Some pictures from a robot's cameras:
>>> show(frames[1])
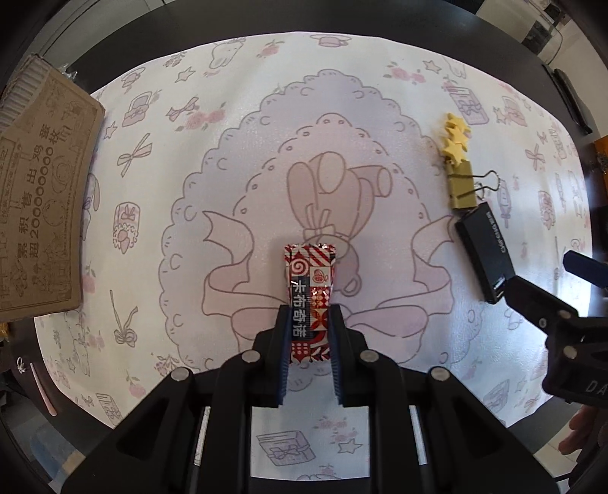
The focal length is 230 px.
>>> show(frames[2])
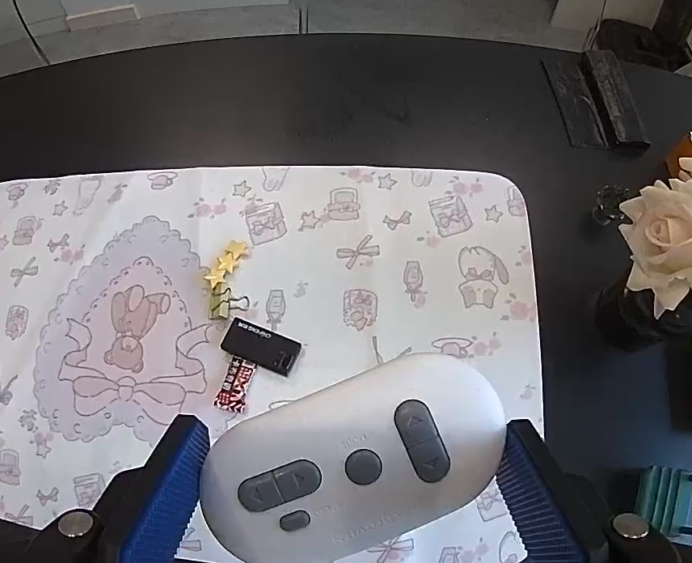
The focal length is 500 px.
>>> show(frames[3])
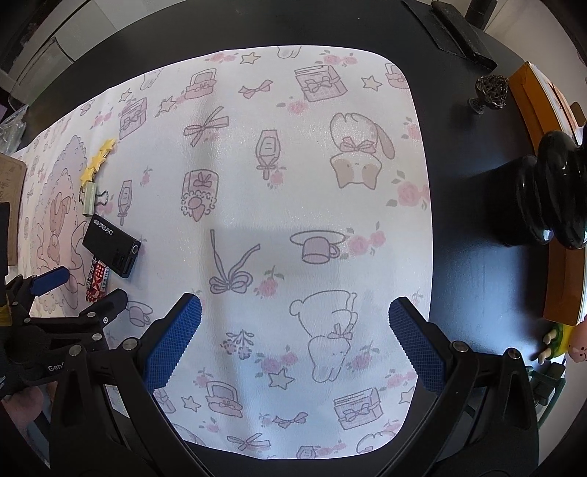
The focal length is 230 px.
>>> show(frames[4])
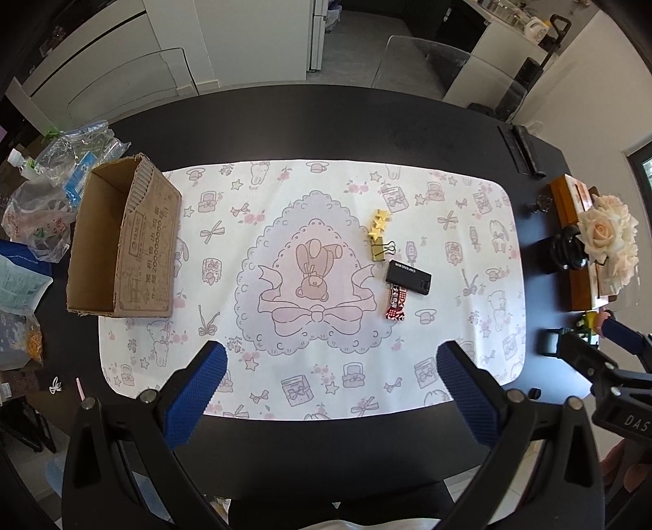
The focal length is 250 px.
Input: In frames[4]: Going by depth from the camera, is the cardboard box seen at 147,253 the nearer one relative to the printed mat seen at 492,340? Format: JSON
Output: {"value": true}
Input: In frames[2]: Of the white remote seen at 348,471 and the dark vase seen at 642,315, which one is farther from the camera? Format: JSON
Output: {"value": "dark vase"}
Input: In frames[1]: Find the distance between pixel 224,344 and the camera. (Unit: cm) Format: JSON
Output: {"value_cm": 13.1}
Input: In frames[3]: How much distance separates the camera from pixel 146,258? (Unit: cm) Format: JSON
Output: {"value_cm": 15.1}
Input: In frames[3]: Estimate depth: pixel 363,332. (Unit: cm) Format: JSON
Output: {"value_cm": 14.3}
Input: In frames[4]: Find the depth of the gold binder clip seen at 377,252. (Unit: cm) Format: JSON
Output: {"value_cm": 35.3}
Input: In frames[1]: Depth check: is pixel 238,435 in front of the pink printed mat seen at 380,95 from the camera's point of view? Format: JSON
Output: {"value": true}
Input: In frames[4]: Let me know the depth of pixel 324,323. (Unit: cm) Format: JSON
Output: {"value_cm": 33.8}
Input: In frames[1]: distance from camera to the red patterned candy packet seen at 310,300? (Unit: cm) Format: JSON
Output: {"value_cm": 11.6}
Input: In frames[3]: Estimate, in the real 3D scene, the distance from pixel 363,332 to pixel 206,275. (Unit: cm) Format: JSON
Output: {"value_cm": 11.7}
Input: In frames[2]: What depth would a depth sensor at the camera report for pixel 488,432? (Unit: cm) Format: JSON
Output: {"value_cm": 10.8}
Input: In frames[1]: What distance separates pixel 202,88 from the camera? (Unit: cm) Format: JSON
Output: {"value_cm": 13.6}
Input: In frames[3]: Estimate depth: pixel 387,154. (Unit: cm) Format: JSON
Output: {"value_cm": 15.3}
